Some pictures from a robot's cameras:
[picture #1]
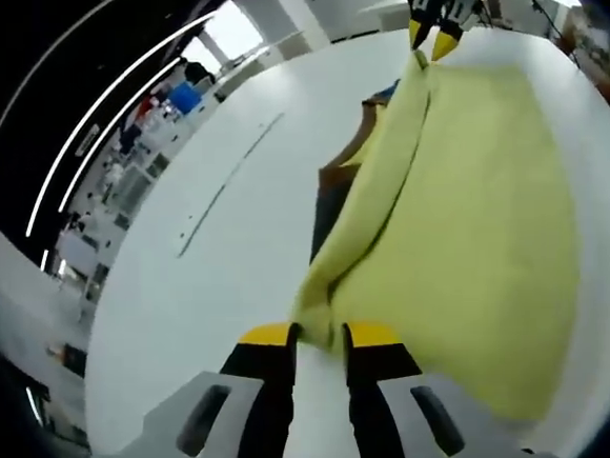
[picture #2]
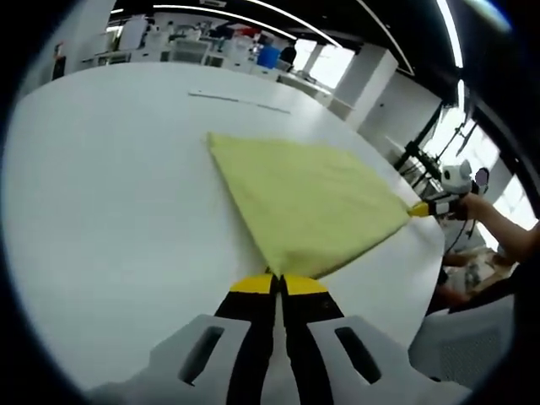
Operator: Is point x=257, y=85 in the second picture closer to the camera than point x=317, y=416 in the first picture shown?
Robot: No
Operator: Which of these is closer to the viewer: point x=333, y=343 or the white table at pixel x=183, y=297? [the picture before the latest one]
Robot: Point x=333, y=343
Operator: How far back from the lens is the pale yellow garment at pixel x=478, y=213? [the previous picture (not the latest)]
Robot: 0.111 m
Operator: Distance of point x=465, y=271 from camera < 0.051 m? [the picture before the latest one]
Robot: No
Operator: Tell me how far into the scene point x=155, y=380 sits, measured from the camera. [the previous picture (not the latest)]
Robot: 0.189 m
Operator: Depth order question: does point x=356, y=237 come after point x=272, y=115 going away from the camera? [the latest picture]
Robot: No
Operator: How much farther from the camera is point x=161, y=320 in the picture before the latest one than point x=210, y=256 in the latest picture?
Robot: 0.112 m
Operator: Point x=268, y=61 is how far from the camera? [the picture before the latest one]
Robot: 2.232 m
